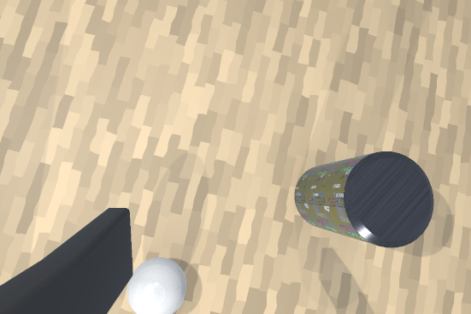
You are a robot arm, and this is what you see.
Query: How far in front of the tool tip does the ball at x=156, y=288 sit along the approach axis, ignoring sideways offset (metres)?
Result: Looks like 0.15 m.
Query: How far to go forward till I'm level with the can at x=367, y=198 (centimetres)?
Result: 10 cm from the fingertips.
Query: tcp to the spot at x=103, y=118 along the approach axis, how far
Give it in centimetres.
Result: Roughly 22 cm.
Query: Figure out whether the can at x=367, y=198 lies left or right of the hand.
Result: Right!
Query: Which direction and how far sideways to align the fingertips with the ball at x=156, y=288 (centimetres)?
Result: Roughly 9 cm left.
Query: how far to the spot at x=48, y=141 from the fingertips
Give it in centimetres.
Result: Approximately 28 cm.
